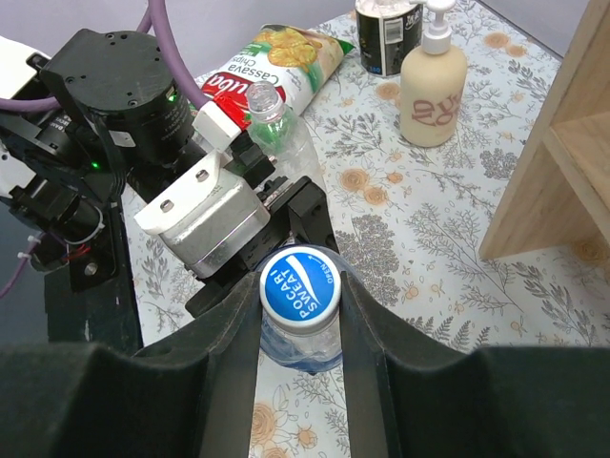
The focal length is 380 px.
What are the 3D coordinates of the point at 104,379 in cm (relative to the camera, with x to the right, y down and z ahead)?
(-2.0, 1.5, 3.7)

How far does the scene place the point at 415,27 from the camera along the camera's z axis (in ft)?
1.815

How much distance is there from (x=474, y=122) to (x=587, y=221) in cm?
21.6

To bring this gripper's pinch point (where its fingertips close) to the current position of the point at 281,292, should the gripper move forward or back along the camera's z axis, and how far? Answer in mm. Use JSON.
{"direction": "back", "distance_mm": 19}

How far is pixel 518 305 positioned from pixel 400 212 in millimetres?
172

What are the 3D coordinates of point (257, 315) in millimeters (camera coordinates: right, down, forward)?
(-15, 26, 120)

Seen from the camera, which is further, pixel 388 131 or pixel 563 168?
pixel 388 131

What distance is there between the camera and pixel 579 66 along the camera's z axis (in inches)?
8.41

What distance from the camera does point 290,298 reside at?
0.129m

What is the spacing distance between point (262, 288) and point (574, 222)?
0.384m

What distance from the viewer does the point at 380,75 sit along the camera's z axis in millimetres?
615

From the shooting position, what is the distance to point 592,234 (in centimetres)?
41.0

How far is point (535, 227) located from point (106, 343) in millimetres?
518

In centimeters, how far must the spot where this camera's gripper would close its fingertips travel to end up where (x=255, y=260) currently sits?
8.3

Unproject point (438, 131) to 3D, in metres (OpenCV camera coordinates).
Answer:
(0.177, -0.135, 0.495)

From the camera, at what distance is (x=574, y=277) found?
402mm

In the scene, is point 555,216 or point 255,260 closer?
point 255,260

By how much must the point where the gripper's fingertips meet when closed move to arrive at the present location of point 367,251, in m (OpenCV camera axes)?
(0.078, 0.003, 0.316)

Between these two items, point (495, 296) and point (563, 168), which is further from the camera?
point (495, 296)

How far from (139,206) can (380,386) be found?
0.582 m

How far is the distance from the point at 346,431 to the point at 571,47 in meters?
0.362

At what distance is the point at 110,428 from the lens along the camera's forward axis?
3.9 cm

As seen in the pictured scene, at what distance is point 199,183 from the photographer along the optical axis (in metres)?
0.162

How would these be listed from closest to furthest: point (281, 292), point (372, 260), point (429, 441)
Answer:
point (429, 441)
point (281, 292)
point (372, 260)

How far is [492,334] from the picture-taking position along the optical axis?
390 millimetres

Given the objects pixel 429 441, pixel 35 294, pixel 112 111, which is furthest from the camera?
pixel 35 294

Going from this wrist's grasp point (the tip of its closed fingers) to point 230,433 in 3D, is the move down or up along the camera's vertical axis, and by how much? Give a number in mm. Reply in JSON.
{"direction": "down", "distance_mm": 25}
